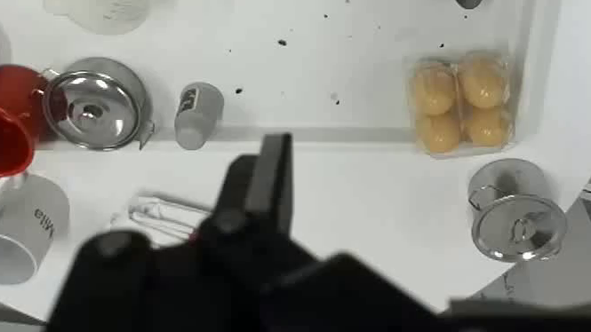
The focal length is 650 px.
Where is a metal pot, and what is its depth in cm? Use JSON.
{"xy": [98, 103], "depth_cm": 63.9}
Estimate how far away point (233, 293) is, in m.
0.110
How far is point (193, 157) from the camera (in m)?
0.723
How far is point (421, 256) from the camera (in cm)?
81.3
